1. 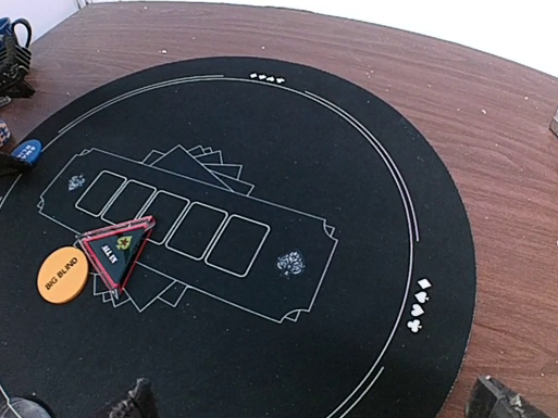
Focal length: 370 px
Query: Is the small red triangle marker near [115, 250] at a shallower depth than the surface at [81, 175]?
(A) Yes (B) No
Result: A
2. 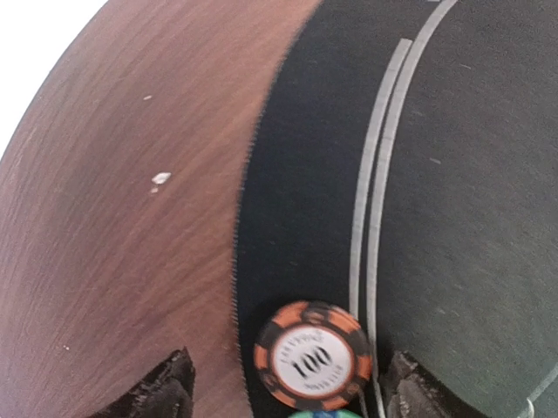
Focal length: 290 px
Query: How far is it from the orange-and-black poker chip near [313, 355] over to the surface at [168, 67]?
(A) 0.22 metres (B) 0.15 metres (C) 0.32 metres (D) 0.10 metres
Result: B
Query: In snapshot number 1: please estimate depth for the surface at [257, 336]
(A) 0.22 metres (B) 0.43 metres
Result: A
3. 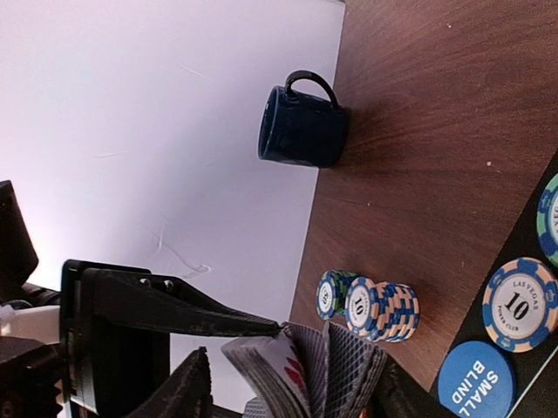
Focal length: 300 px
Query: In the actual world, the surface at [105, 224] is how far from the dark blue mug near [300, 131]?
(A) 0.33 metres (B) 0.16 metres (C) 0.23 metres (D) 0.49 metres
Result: A
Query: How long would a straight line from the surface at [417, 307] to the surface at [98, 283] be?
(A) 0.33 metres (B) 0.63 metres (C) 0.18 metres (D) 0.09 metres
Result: C
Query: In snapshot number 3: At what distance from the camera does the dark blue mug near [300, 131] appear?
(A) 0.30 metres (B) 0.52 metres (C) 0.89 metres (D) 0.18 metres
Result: A
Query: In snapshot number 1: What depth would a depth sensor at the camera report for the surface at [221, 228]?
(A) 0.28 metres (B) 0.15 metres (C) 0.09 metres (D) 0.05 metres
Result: A
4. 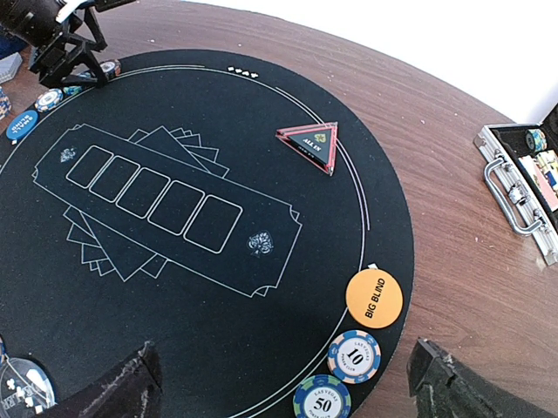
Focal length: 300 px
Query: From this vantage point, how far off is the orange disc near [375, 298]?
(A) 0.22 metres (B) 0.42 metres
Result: A
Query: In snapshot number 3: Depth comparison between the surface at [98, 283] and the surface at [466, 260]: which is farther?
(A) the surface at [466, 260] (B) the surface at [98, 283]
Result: A
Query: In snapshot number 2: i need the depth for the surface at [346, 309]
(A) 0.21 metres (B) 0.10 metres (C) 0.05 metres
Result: B
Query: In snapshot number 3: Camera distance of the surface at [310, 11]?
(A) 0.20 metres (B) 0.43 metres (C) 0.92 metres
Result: B
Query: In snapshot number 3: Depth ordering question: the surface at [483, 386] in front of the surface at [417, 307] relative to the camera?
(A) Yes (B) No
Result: A
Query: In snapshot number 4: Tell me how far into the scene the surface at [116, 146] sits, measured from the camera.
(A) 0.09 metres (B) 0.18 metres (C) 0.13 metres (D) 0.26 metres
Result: D
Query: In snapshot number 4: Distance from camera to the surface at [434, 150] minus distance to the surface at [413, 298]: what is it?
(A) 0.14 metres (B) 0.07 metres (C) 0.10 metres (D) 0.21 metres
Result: C
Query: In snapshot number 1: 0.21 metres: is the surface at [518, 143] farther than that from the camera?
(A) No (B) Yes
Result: B
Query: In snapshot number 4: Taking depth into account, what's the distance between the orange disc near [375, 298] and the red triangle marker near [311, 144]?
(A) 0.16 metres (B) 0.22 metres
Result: A
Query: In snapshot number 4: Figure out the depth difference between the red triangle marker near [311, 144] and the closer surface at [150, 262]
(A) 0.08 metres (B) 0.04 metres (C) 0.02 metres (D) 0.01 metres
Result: A
